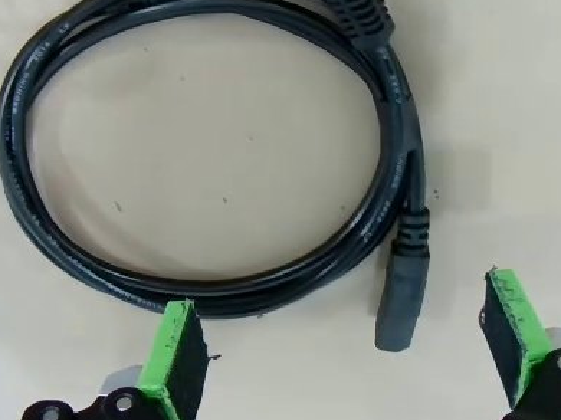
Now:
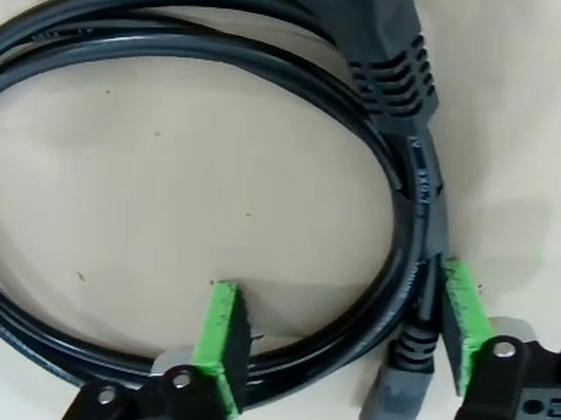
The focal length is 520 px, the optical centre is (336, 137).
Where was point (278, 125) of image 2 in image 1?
[279, 62]
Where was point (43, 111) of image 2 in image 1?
[101, 70]
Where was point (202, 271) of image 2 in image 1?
[228, 186]
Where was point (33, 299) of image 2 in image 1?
[88, 235]
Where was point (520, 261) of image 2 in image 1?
[473, 158]
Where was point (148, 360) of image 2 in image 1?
[186, 276]
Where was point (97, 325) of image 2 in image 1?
[142, 251]
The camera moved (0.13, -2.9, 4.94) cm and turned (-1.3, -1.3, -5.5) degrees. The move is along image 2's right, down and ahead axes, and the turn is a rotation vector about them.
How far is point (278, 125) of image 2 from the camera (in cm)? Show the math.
Same point in image 1: (279, 62)
Lens distortion: small
Without the rotation = (279, 62) rotated by (1.3, 1.3, 5.5) degrees = (299, 46)
Disparity in y = 46 - 125 = -79 px
Pixels from centre = 46 - 137 = -91 px
Depth = (focal length × move down - pixels from centre × move ahead) / disparity = (520 × (-2.9) - (-91) × 4.94) / (-79) = (-1508 - (-449.54)) / (-79) = -1058.46 / (-79) = 13.4 cm
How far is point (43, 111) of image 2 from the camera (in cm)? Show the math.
Same point in image 1: (101, 70)
Lens distortion: too large to triangulate
Depth by eye ≈ 12.6 cm
